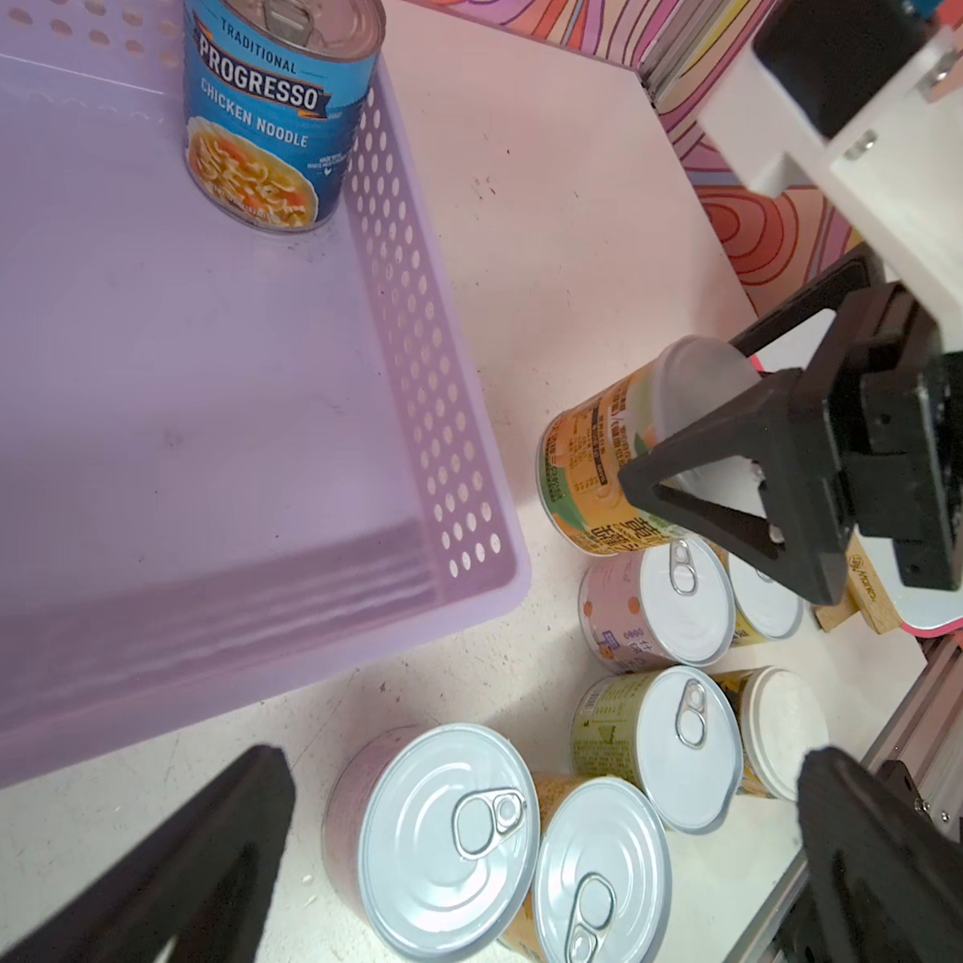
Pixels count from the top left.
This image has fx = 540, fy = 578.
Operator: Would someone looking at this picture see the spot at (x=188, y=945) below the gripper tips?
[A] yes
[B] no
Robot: [A]
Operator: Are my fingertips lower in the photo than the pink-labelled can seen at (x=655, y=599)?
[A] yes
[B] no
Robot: [A]
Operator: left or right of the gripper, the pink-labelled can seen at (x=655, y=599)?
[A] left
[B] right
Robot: [B]
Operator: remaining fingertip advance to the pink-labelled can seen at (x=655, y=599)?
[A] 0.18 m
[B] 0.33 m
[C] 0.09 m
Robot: [A]
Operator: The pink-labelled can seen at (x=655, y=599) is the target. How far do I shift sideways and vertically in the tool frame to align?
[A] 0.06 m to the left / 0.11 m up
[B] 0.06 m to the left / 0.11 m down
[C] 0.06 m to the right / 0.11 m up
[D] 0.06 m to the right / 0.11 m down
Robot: [D]
